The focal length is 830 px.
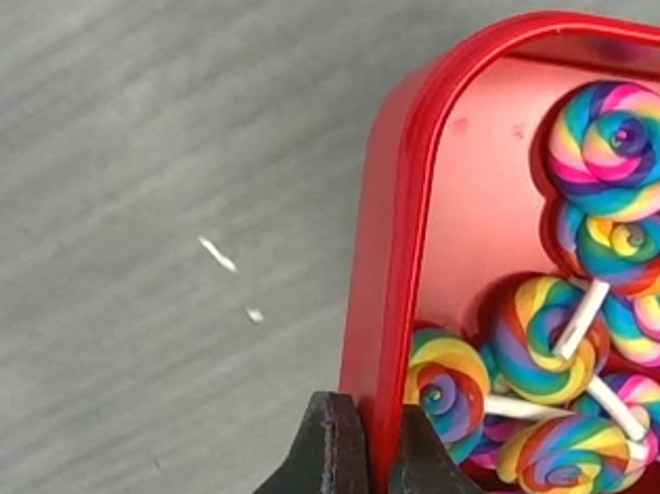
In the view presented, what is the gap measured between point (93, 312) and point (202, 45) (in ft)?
0.240

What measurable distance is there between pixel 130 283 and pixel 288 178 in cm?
4.9

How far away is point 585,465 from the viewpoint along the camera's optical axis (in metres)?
0.157

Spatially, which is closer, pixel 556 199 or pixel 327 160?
pixel 556 199

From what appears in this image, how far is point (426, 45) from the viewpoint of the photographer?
0.192 meters

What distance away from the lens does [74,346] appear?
0.718 ft

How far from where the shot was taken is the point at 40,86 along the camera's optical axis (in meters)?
0.210

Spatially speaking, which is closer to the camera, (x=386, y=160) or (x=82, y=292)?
(x=386, y=160)

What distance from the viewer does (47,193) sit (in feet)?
0.700

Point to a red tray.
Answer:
(445, 183)

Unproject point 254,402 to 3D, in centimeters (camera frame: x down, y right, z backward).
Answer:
(4.1, -1.9, -21.3)

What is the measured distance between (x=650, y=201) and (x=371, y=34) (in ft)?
0.251

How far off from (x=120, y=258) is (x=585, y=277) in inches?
4.57

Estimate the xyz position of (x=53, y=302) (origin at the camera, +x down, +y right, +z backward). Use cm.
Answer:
(1.5, -7.1, -21.8)

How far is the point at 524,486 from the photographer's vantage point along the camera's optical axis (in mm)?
159

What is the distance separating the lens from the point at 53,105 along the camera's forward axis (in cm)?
21.0

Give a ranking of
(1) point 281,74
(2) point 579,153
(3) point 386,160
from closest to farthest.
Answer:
(3) point 386,160 < (2) point 579,153 < (1) point 281,74

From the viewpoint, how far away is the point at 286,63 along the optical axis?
0.199m
